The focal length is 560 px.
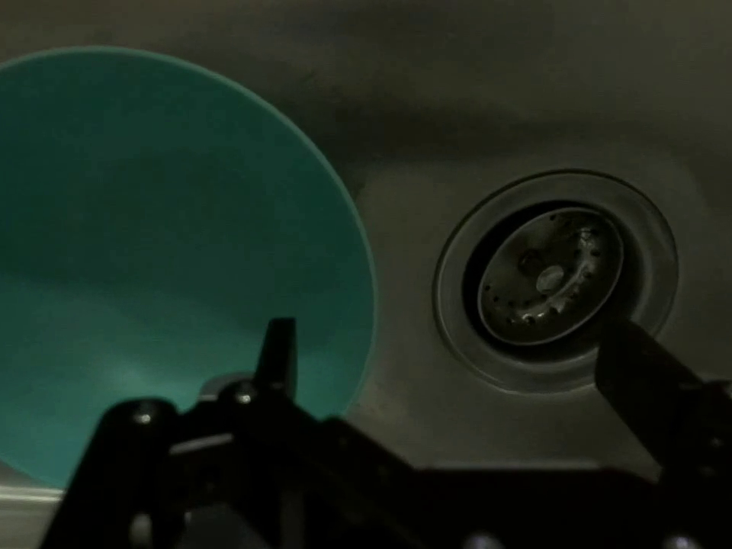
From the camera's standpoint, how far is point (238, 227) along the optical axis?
243mm

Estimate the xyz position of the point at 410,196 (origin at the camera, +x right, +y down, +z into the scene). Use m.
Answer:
(0.020, -0.035, 0.254)

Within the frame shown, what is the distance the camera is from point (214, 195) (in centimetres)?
23.5

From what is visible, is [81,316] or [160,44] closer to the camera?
[160,44]

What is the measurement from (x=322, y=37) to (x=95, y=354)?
0.573 ft

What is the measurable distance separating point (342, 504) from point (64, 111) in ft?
0.584

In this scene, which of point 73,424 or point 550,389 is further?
point 550,389

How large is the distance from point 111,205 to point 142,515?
18.3 cm

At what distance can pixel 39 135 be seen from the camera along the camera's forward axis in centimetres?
19.9

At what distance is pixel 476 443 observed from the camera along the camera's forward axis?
12.13 inches

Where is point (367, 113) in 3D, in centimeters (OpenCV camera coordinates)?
(0.0, -6.9, 24.0)

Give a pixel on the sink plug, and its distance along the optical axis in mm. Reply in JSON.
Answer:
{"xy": [549, 278], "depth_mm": 286}

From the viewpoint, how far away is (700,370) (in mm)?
296

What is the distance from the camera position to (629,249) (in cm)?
27.7

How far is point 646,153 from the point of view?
0.251 m

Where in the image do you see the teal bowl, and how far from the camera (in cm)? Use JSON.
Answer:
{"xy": [114, 229], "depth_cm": 24.2}

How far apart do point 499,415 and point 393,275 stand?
3.98 inches

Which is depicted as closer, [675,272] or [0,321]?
[0,321]

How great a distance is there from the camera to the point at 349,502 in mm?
81
